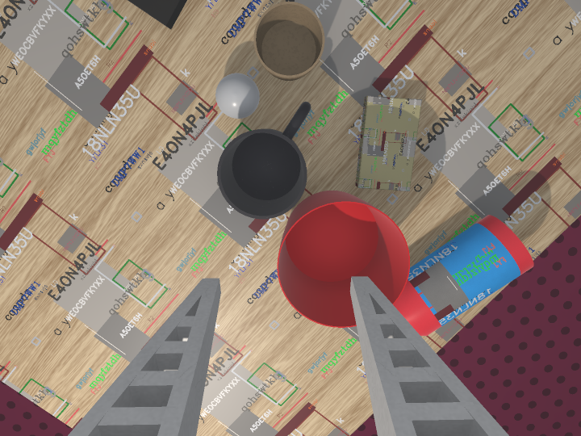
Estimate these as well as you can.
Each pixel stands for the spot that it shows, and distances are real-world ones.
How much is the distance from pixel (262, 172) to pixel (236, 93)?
Around 8.9 centimeters
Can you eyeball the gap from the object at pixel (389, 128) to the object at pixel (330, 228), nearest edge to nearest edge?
Around 0.9 centimeters
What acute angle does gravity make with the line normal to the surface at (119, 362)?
Around 0 degrees
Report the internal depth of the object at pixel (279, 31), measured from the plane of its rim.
Around 4.7 centimeters
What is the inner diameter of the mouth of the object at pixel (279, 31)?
Around 5.9 centimeters
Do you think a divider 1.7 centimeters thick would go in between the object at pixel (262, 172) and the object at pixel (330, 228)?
No
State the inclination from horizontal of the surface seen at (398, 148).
Around 0 degrees
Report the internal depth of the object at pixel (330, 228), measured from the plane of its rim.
Around 9.3 centimeters
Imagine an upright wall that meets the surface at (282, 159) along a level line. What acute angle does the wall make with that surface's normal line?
Around 0 degrees
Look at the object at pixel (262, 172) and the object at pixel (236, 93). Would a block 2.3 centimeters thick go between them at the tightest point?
No
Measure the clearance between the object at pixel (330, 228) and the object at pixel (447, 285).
Around 2.1 centimeters
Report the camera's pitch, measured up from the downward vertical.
Around 13 degrees
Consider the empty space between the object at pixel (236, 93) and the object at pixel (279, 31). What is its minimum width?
Around 1.6 centimeters
